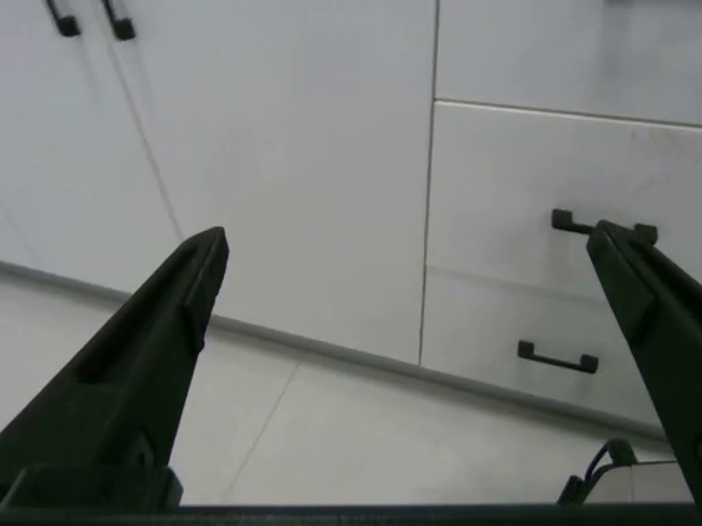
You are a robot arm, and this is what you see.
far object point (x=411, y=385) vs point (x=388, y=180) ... Point (x=411, y=385).
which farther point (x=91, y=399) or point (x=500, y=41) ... Point (x=500, y=41).
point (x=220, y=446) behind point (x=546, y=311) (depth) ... 6.5 in.
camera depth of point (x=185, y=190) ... 25.3 in.
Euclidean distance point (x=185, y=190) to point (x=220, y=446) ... 15.2 in.
